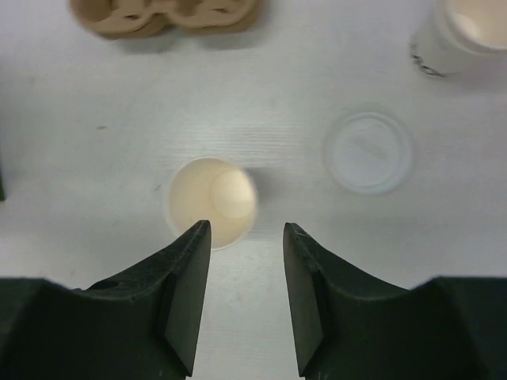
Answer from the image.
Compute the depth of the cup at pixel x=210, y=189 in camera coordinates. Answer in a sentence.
Relative to the camera, the cup at pixel x=210, y=189 sits at a depth of 39.9 centimeters.
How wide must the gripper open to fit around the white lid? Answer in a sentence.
To grasp the white lid, the gripper must open about 9.7 centimeters.
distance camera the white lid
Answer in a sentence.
The white lid has a depth from the camera of 35.4 centimeters.
